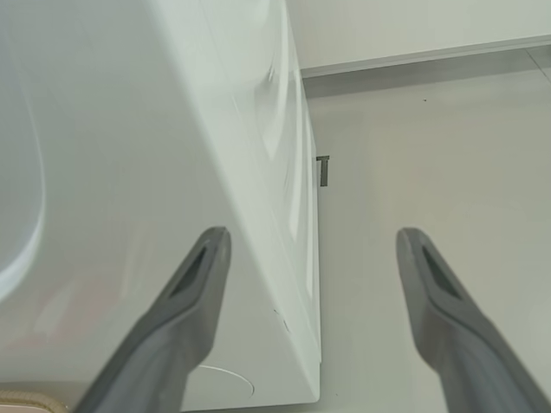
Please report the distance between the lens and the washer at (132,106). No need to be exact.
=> About 18 cm
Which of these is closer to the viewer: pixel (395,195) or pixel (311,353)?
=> Pixel (311,353)
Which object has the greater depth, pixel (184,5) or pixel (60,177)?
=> Pixel (60,177)
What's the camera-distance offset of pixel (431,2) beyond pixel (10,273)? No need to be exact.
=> About 43 cm
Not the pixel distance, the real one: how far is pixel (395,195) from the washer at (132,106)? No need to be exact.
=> About 50 cm
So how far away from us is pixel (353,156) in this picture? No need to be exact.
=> About 71 cm
